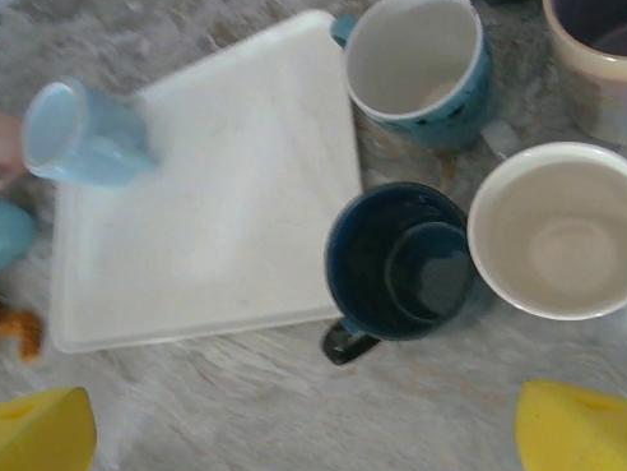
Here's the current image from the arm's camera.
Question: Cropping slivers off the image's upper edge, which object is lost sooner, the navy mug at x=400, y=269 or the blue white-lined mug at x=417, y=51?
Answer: the blue white-lined mug

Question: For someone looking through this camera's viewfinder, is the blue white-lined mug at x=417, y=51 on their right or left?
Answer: right

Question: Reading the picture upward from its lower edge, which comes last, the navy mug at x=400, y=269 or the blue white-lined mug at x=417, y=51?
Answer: the blue white-lined mug

